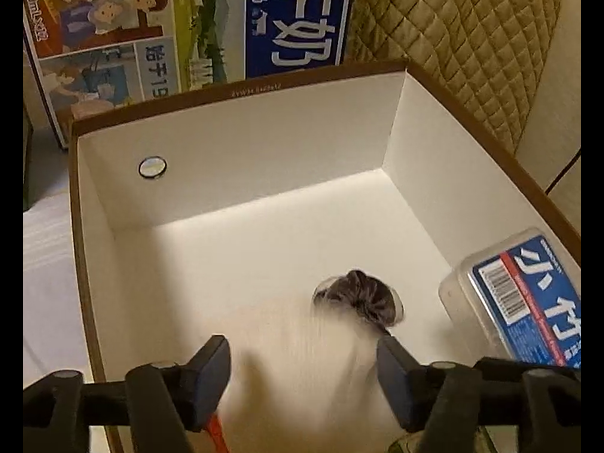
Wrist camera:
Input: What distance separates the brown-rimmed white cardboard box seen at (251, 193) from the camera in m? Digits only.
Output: 0.356
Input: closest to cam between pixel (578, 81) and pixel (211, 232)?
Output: pixel (211, 232)
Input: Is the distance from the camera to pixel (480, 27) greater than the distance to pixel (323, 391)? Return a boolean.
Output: True
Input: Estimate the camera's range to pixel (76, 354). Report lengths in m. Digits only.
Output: 0.270
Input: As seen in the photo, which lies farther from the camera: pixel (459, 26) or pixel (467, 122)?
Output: pixel (459, 26)
